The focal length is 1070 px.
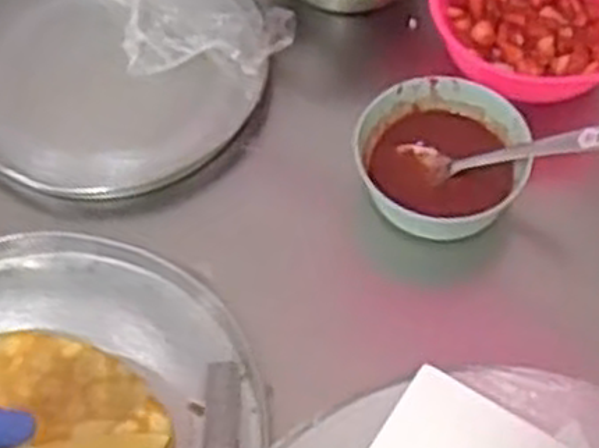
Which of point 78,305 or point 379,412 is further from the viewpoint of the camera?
point 78,305

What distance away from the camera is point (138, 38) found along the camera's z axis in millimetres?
800

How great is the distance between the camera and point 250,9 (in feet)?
2.688

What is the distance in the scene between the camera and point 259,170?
0.776m

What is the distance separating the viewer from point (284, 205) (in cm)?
75.6

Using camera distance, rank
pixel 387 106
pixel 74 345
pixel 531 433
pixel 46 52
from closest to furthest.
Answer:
pixel 531 433 → pixel 74 345 → pixel 387 106 → pixel 46 52

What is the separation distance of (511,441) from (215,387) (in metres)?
0.222

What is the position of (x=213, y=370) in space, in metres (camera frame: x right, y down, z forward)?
(-0.054, 0.092, 0.681)

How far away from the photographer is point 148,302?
704mm

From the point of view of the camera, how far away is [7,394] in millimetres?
650

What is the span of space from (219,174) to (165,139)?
0.186ft

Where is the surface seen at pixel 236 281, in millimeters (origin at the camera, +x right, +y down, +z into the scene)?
(-42, 38, 717)

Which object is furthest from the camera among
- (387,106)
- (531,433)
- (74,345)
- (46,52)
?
(46,52)

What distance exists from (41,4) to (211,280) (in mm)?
273

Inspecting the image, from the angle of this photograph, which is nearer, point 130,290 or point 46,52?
point 130,290

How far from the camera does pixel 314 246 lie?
28.90 inches

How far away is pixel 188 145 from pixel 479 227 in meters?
0.224

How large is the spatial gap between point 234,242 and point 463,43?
0.220m

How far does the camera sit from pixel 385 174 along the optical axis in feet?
2.413

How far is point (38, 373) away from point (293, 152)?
0.245 meters

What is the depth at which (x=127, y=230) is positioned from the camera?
2.442 feet

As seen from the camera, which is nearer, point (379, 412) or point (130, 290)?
point (379, 412)

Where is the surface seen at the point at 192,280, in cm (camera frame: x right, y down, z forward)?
(-7.0, 3.7, 71.4)
